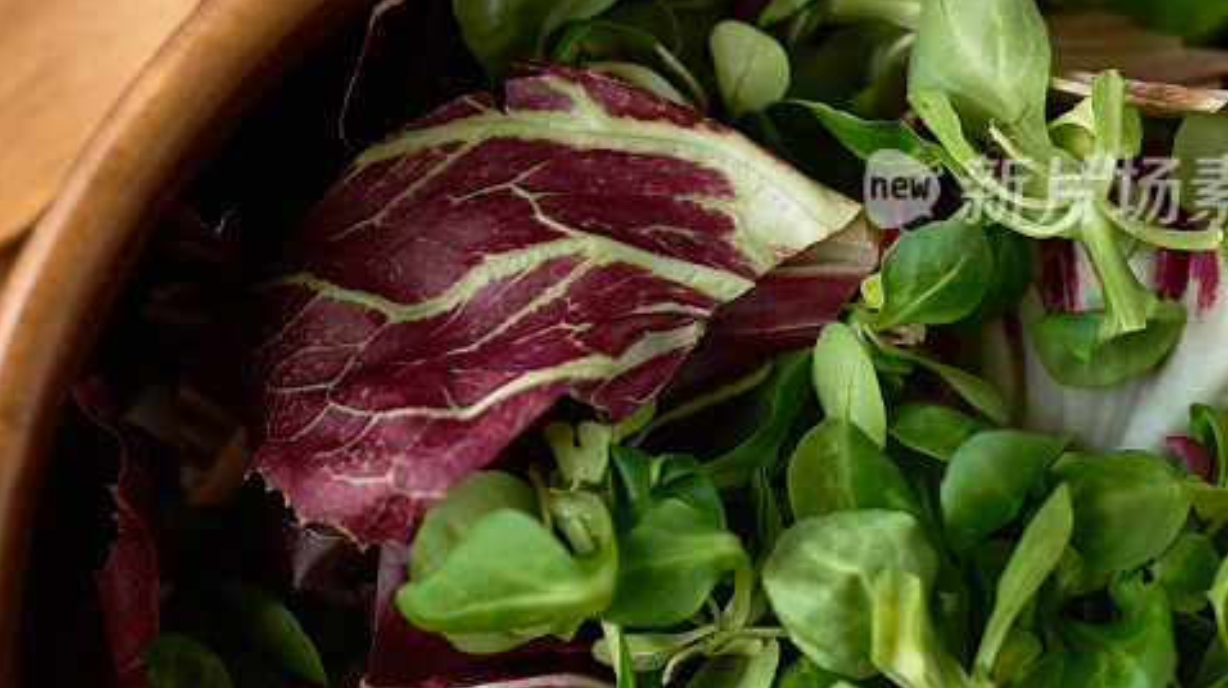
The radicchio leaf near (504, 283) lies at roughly 40.8 centimeters from the camera.
